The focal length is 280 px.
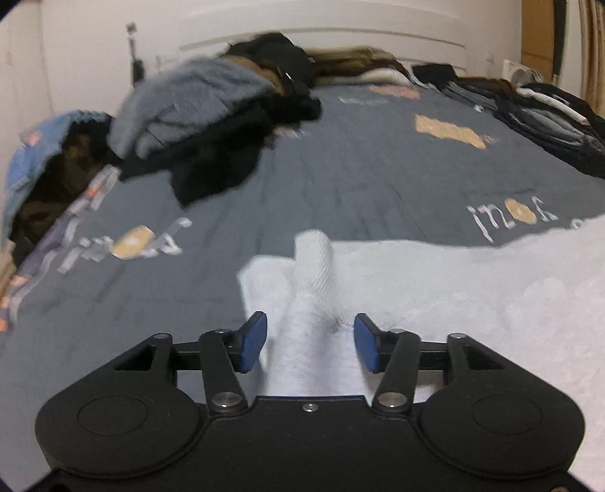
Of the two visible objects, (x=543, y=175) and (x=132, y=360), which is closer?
(x=132, y=360)

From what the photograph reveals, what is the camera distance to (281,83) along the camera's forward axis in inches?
21.98

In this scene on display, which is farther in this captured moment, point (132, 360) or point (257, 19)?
point (257, 19)

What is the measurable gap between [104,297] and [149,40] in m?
1.74

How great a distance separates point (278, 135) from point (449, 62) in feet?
5.00

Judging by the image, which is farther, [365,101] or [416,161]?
[365,101]

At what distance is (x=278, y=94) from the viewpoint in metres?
0.56

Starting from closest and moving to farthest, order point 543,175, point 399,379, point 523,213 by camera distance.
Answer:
point 399,379 < point 523,213 < point 543,175

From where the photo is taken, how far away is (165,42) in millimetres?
1159

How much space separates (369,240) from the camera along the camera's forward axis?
302mm

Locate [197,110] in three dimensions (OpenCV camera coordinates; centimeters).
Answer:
(-21.4, -26.1, 45.8)

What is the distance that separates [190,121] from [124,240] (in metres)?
0.26

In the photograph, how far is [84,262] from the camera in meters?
0.29

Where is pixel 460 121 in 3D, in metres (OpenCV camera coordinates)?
(0.476, -0.405, 0.740)

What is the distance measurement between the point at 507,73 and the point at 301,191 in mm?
1744

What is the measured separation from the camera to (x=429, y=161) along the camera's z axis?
472 millimetres

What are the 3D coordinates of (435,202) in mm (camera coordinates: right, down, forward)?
(174, -64, 362)

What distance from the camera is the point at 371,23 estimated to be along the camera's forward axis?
1187 mm

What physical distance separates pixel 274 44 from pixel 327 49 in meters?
0.24

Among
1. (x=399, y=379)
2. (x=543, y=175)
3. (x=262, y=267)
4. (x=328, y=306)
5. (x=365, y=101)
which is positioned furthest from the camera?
(x=365, y=101)

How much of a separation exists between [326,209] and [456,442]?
0.32 m

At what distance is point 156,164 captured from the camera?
18.35 inches

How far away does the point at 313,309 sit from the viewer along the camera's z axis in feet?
0.47
